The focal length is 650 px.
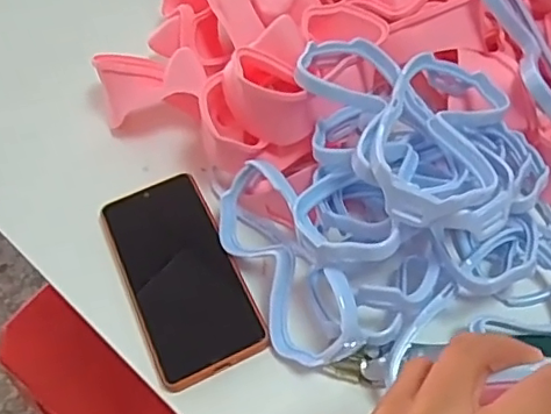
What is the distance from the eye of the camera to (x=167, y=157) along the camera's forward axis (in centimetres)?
56.3

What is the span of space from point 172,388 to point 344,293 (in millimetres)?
135

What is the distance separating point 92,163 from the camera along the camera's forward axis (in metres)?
0.57

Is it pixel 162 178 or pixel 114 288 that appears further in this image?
pixel 162 178

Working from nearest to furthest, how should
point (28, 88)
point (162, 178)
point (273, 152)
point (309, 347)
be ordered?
point (309, 347)
point (273, 152)
point (162, 178)
point (28, 88)

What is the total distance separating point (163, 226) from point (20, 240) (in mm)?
115

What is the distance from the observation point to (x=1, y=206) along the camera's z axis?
0.54m

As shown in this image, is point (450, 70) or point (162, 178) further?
point (162, 178)

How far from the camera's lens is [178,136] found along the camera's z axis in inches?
22.61

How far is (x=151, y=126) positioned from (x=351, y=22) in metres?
0.20

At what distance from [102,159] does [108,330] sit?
0.546 ft

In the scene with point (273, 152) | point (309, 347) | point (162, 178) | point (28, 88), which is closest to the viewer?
point (309, 347)

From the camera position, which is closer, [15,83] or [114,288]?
[114,288]

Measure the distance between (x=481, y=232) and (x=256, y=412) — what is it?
0.18 metres

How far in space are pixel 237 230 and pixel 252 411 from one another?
0.13m

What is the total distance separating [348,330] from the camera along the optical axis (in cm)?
40.0

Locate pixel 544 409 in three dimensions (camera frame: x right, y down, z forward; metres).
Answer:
(0.088, 0.066, 0.214)

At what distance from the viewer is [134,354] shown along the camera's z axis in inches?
18.15

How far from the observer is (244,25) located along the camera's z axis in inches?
21.58

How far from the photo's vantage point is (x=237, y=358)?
0.44m

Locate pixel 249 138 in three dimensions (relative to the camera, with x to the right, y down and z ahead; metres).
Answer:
(-0.020, -0.052, 0.495)

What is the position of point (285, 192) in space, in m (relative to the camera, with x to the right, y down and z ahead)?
(0.007, -0.010, 0.441)

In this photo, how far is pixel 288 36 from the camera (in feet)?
1.55
